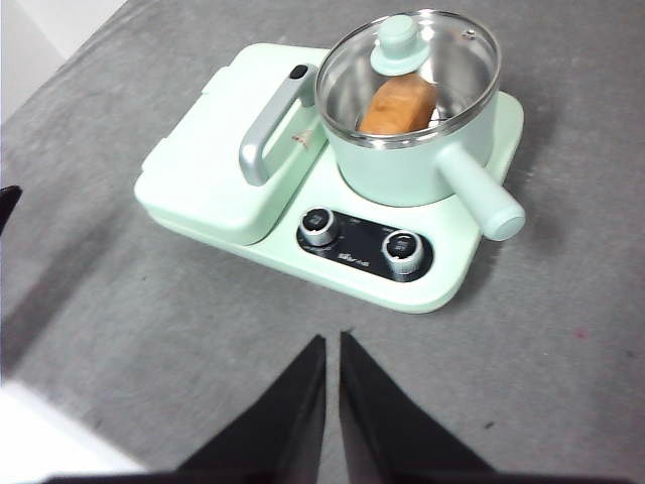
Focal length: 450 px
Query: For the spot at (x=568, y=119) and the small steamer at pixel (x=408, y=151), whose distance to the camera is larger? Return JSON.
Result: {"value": "spot at (x=568, y=119)"}
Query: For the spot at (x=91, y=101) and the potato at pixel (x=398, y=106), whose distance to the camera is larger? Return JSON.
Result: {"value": "spot at (x=91, y=101)"}
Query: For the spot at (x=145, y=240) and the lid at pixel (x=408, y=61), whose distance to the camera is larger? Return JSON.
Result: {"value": "spot at (x=145, y=240)"}
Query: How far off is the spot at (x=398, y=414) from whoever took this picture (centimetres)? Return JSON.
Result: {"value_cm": 8.1}
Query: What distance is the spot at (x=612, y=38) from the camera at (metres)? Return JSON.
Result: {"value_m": 0.545}
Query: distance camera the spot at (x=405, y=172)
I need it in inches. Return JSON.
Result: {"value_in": 14.9}
